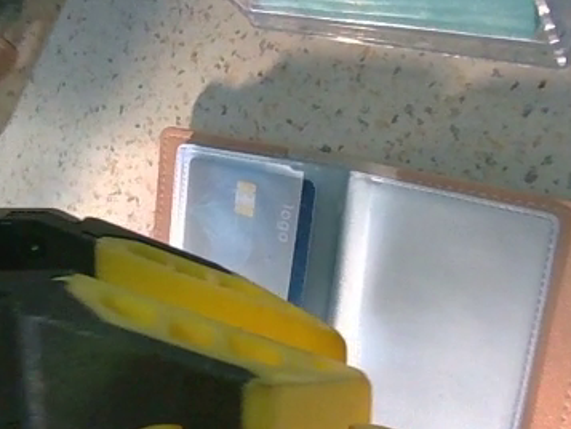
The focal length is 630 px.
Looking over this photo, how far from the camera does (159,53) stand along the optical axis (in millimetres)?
243

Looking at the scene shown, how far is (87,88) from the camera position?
0.273 meters

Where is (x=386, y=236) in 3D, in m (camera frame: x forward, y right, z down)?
(0.184, 0.029, 0.006)

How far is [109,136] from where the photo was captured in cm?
26.6

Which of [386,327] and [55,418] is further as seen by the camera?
[386,327]

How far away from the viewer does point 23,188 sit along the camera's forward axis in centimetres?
31.2

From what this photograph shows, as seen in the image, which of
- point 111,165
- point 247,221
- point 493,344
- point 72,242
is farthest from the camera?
point 111,165

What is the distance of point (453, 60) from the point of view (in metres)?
0.171

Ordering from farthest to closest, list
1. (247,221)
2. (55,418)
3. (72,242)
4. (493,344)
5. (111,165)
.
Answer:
(111,165)
(247,221)
(493,344)
(72,242)
(55,418)

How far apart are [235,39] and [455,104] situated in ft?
0.277

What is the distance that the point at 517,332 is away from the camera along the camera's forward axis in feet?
0.539

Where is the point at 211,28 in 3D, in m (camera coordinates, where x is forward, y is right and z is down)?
(0.225, -0.027, -0.067)

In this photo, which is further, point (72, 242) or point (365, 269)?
point (365, 269)

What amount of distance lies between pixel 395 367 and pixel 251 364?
0.313 ft

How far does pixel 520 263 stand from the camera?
6.42 inches

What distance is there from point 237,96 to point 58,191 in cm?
12.1

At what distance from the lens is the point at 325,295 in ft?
0.621

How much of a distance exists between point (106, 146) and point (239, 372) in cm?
19.5

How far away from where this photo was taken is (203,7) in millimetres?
227

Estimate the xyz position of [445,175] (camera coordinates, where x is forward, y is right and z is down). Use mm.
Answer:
(175, 44, -11)

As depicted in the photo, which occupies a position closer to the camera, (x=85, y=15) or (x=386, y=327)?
(x=386, y=327)

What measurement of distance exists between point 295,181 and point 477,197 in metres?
0.052

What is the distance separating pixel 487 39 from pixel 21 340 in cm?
13.4
